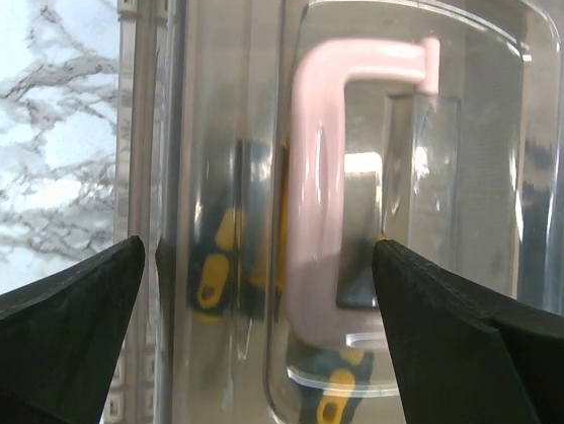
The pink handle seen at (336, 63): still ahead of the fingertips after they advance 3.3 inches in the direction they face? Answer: no
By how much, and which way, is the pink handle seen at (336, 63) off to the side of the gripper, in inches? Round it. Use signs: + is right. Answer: 1
